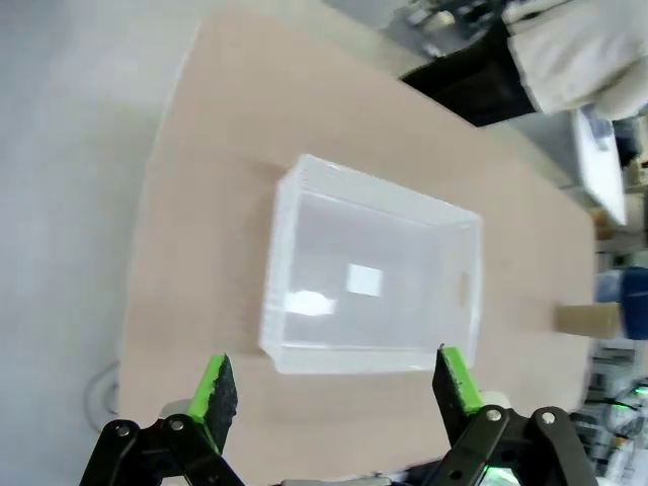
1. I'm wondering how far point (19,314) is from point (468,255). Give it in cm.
122.8 cm
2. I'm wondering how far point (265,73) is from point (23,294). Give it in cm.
104.1 cm
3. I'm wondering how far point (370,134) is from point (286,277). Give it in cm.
25.8 cm
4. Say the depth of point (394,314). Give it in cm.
48.7 cm
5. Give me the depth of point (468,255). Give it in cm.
48.7 cm
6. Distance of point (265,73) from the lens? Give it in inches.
16.3 in
